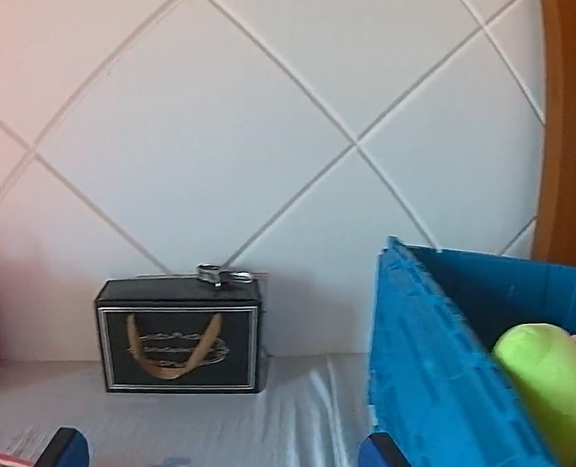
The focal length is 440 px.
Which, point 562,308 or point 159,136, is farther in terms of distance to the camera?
point 159,136

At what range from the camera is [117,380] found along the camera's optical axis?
0.681 m

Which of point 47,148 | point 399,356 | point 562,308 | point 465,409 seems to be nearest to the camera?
point 465,409

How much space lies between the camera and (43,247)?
72.7 cm

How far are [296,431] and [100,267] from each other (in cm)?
46.0

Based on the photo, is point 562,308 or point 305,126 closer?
point 562,308

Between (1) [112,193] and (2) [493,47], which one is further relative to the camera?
(2) [493,47]

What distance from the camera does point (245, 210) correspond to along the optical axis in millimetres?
795

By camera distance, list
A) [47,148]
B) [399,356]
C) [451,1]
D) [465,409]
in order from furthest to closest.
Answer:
[451,1], [47,148], [399,356], [465,409]

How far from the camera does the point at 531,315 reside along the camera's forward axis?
0.626 meters

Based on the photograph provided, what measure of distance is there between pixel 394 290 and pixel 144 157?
0.485m

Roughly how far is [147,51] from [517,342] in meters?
0.703

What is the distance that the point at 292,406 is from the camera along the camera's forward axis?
694 millimetres

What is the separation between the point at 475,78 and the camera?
826 millimetres

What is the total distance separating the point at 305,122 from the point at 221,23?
236mm

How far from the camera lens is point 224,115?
751 millimetres

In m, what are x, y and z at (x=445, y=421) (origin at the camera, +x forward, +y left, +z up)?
(0.277, -0.116, -0.126)

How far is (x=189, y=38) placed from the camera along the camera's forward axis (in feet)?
2.326

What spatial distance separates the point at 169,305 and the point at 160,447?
224 millimetres

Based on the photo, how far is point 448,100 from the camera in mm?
826

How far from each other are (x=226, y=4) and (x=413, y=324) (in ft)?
2.042

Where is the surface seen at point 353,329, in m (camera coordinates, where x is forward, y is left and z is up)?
(0.888, -0.138, -0.195)

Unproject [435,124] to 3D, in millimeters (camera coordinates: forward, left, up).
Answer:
(830, -297, 227)
